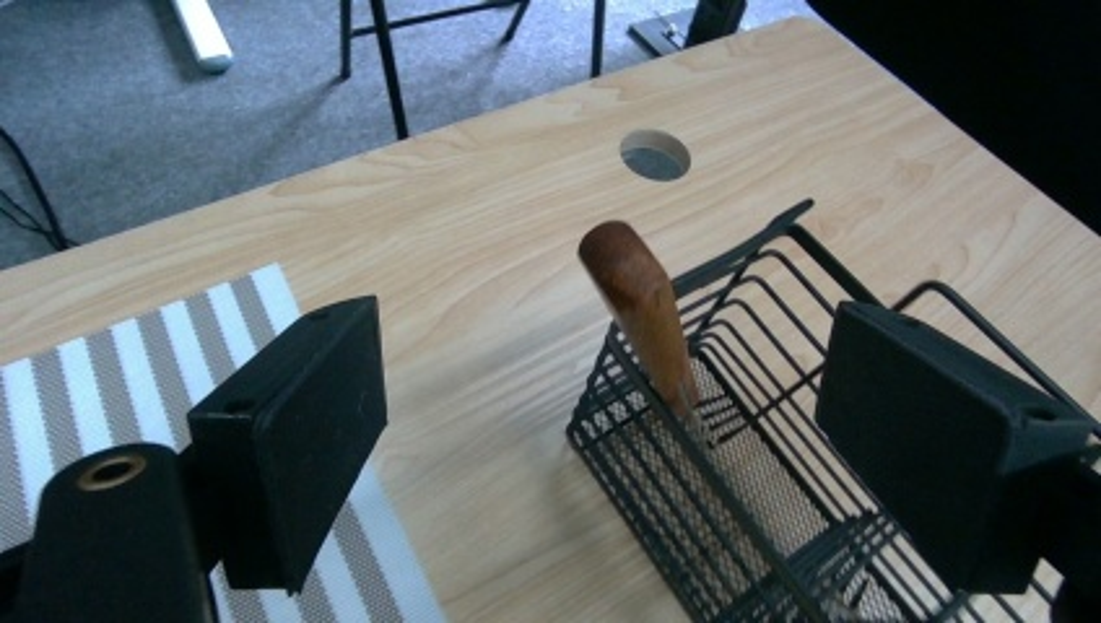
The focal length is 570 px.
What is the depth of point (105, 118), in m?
1.133
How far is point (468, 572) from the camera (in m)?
0.240
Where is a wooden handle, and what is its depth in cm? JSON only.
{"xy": [624, 268], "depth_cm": 8.9}
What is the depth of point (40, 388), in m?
0.258
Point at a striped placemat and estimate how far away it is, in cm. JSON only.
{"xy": [105, 393], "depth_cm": 26.0}
